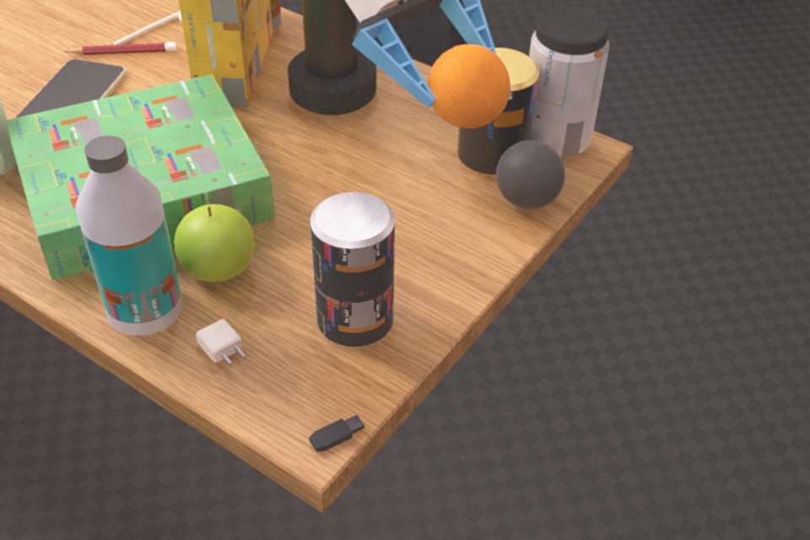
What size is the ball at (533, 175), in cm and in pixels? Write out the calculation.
Real size ≈ 6.5 cm
Edges: (496, 175), (564, 175)
Size in the image = 564 − 496 = 68 px
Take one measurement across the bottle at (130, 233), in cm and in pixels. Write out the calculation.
Real size ≈ 6.4 cm
Edges: (86, 246), (166, 223)
Size in the image = √((166 − 86)² + (246 − 223)²) = 83 px
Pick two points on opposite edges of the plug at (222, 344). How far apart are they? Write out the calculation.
Real size ≈ 2.9 cm
Edges: (209, 355), (236, 333)
Size in the image = √((236 − 209)² + (355 − 333)²) = 35 px
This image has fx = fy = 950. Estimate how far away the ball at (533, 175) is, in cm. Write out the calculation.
Distance from the camera = focal length × real size / size in the image = 950 × 6.5 / 68 = 90.8 cm
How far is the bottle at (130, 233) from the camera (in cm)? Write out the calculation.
Distance from the camera = focal length × real size / size in the image = 950 × 6.4 / 83 = 73.3 cm
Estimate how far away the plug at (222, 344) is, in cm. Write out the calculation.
Distance from the camera = focal length × real size / size in the image = 950 × 2.9 / 35 = 78.7 cm
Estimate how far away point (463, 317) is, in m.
0.831
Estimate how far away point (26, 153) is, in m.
0.899
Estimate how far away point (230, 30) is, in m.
0.985
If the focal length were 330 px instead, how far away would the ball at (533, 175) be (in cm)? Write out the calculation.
Distance from the camera = focal length × real size / size in the image = 330 × 6.5 / 68 = 31.5 cm
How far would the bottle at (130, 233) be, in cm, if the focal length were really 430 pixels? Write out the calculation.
Distance from the camera = focal length × real size / size in the image = 430 × 6.4 / 83 = 33.2 cm
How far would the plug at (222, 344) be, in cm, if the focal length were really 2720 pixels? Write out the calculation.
Distance from the camera = focal length × real size / size in the image = 2720 × 2.9 / 35 = 225.4 cm
